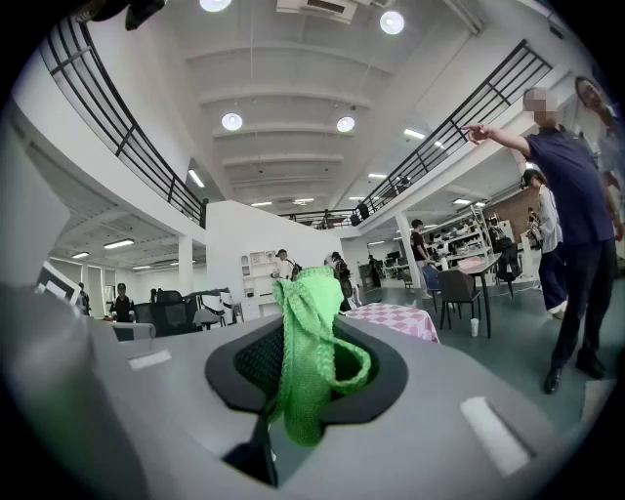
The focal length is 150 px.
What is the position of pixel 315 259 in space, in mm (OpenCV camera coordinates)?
(133, 448, 4236)

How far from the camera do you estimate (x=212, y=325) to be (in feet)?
6.995

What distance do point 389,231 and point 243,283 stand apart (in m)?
6.930

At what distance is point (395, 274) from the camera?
292.92 inches

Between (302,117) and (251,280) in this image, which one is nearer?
(251,280)

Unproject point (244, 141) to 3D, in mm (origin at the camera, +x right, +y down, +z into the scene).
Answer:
(-2622, -4044, 4799)

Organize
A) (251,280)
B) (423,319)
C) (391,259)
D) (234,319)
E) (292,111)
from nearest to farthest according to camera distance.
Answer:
(423,319)
(234,319)
(251,280)
(292,111)
(391,259)

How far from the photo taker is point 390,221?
4.989 meters

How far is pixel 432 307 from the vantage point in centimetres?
224.6

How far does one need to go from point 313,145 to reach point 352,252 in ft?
17.057

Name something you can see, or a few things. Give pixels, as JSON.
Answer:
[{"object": "green cloth", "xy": [305, 361]}]

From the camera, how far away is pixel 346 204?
31.421 feet

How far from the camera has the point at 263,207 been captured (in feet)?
28.536

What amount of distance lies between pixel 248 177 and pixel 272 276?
5472 millimetres

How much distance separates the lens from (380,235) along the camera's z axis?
727.1cm

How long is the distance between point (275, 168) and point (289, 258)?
4.863 m

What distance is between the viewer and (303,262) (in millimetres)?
4100

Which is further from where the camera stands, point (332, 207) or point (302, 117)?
point (332, 207)
